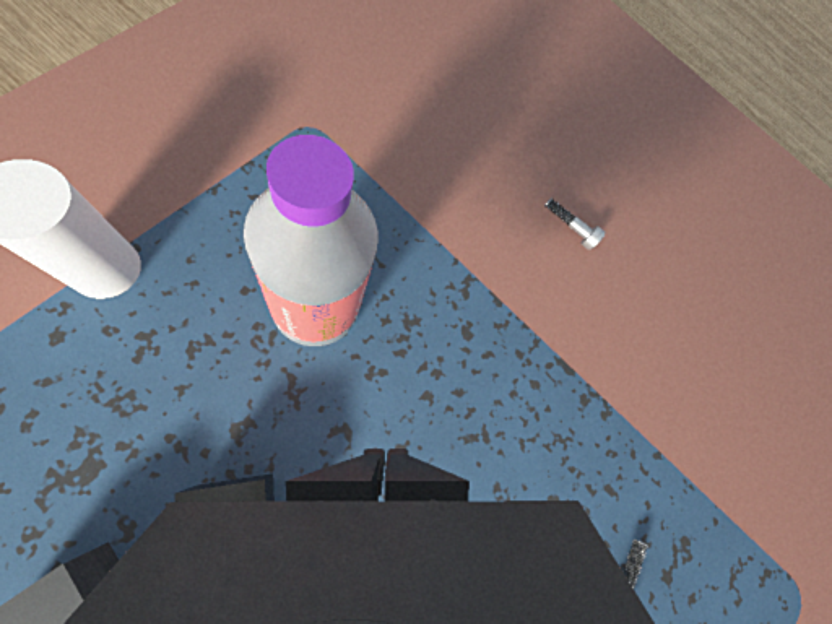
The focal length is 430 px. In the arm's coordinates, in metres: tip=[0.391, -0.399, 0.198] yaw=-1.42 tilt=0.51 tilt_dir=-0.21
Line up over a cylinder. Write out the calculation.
Cylinder: at (62, 231)
Going straight down, the gripper lands at: (363, 450)
Gap right in the picture ≈ -0.154 m
Gap up in the picture ≈ 0.102 m
Picture right, in the arm's axes = (cos(yaw), sin(yaw)) = (cos(-1.42), sin(-1.42)) = (0.150, -0.989)
Picture up, in the arm's axes = (-sin(yaw), cos(yaw)) = (0.989, 0.150)
Move = gap right · picture right + gap up · picture up = -0.154 · (0.150, -0.989) + 0.102 · (0.989, 0.150) = (0.078, 0.168) m
Target = tip + move = (0.391, -0.399) + (0.078, 0.168) = (0.469, -0.231) m
Distance to move = √(0.078² + 0.168²) = 0.185 m
Lined up already (within 0.02 m)? 0.185 ≥ 0.02, so no
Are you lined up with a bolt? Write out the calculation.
Bolt: at (634, 561)
Going straight down, the gripper lands at: (363, 450)
Gap right in the picture ≈ 0.181 m
Gap up in the picture ≈ -0.071 m
Picture right, in the arm's axes = (cos(yaw), sin(yaw)) = (cos(-1.42), sin(-1.42)) = (0.150, -0.989)
Picture up, in the arm's axes = (-sin(yaw), cos(yaw)) = (0.989, 0.150)
Move = gap right · picture right + gap up · picture up = 0.181 · (0.150, -0.989) + (-0.071) · (0.989, 0.150) = (-0.043, -0.190) m
Target = tip + move = (0.391, -0.399) + (-0.043, -0.190) = (0.348, -0.589) m
Distance to move = √((-0.043)² + (-0.190)²) = 0.195 m
Lined up (within 0.02 m)? 0.195 ≥ 0.02, so no
